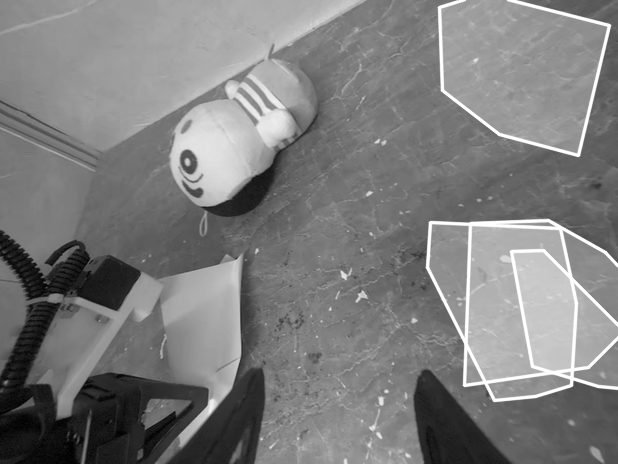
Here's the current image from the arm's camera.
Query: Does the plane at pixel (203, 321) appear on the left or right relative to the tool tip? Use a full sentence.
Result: From the hand's current position, the plane at pixel (203, 321) is to the left.
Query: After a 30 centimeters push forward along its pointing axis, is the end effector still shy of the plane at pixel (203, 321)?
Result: No
